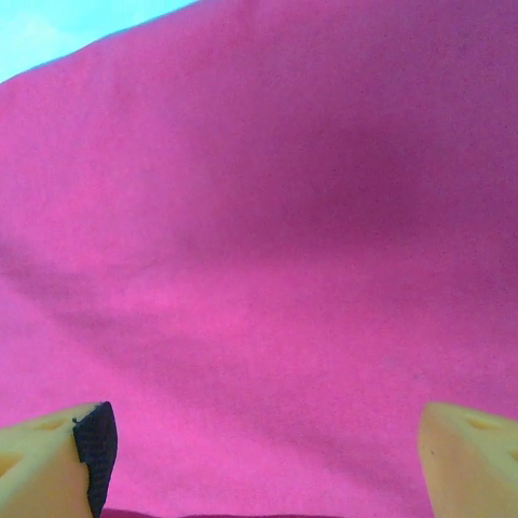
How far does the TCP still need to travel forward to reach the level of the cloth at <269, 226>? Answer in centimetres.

8.4

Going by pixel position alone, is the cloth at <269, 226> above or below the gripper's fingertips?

above

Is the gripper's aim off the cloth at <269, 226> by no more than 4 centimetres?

yep

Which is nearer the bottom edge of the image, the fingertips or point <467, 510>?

point <467, 510>

